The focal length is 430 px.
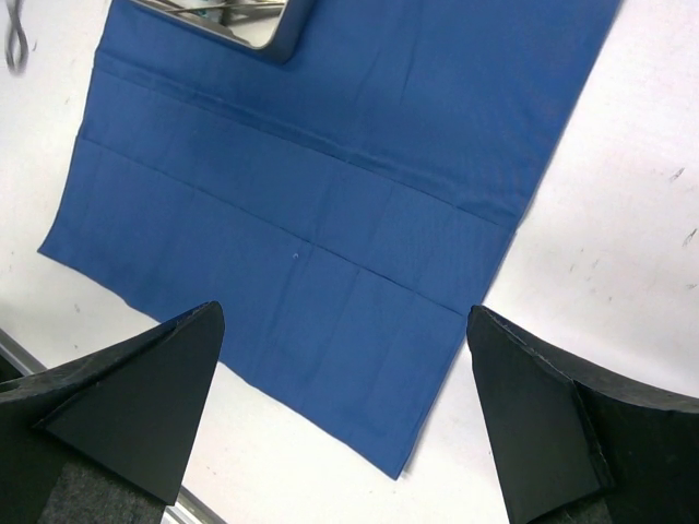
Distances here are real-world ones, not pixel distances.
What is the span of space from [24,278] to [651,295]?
58.4cm

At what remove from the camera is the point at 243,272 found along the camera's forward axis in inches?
14.14

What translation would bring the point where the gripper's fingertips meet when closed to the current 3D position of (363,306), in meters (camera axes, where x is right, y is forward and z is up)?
(0.009, 0.172, -0.016)

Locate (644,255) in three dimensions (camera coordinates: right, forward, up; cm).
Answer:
(17.2, 25.5, 0.3)

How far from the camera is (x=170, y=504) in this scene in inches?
4.44

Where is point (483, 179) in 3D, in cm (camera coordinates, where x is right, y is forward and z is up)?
(8.4, 28.7, 5.4)

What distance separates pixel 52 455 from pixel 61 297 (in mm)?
461

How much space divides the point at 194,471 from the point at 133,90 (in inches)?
14.09

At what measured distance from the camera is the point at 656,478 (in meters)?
0.057

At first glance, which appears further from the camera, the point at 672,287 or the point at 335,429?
the point at 335,429

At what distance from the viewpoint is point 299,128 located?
1.103 ft

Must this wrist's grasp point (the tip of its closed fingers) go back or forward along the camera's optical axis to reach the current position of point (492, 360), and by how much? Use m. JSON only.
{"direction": "back", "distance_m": 0.027}

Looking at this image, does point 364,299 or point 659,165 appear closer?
point 659,165

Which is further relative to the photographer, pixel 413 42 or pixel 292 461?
pixel 292 461

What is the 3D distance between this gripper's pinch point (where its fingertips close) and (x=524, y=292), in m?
0.174

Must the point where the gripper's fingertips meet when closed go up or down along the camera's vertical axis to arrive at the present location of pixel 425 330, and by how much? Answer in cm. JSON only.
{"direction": "down", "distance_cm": 3.1}

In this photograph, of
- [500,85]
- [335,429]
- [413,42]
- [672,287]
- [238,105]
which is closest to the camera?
[672,287]

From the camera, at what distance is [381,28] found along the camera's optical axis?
1.015 ft

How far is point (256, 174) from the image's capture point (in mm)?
352

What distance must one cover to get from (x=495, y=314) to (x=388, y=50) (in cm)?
24.6

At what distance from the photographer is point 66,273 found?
0.443 metres

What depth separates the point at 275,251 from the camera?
0.347 m

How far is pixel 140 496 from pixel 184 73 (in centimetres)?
37.1

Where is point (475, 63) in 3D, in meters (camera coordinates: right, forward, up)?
(0.079, 0.286, 0.132)

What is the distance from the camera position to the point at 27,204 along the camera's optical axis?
461 mm

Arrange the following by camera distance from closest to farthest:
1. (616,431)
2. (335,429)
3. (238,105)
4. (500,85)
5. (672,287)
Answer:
(616,431) → (672,287) → (500,85) → (335,429) → (238,105)

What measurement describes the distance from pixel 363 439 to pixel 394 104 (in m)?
0.250
